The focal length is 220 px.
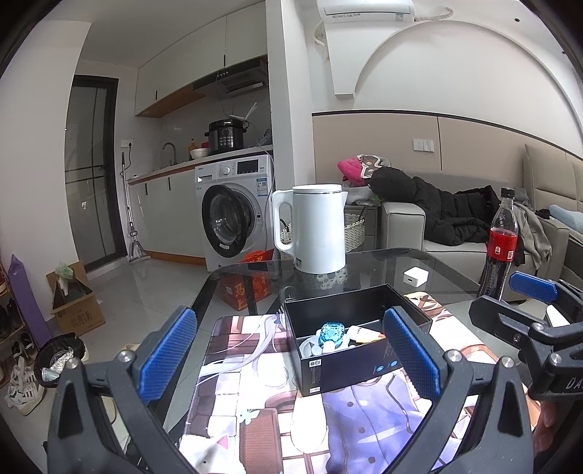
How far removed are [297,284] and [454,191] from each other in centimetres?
162.5

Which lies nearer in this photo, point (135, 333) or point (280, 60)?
point (135, 333)

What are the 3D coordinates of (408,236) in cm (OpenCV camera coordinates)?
(53.9, -2.6, 92.4)

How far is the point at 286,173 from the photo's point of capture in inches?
51.18

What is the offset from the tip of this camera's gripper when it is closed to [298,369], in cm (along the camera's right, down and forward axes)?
(1.0, 10.9, 9.4)

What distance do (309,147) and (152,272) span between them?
173.4 centimetres

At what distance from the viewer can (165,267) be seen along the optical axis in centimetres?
187.2

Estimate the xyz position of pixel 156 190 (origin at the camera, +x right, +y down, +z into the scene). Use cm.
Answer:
(-126.2, -49.2, 181.4)

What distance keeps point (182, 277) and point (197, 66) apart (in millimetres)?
1890

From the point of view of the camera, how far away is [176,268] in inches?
72.14

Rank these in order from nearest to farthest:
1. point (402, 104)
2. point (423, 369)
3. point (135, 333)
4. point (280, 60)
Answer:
point (423, 369)
point (135, 333)
point (280, 60)
point (402, 104)

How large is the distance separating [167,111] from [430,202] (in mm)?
2762

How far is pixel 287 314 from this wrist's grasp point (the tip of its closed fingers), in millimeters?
172

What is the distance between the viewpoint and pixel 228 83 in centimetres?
157.2

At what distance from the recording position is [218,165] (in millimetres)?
1395

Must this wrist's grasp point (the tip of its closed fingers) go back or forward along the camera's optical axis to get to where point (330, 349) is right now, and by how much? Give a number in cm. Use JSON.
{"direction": "forward", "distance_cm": 10.6}

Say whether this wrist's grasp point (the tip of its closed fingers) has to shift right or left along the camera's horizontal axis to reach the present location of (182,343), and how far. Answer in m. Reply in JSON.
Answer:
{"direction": "left", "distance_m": 0.051}

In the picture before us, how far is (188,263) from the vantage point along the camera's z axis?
6.310 feet

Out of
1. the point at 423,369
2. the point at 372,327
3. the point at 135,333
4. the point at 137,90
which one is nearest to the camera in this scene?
the point at 423,369

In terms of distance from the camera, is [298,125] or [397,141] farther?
[397,141]

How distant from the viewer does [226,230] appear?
1522 mm

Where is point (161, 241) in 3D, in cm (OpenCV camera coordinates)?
(-129.9, -0.5, 199.5)

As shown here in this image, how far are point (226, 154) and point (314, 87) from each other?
96.9cm

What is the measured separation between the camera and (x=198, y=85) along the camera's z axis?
151.0 cm

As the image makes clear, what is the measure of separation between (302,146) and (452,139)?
48.04 inches

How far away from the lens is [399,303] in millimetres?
303
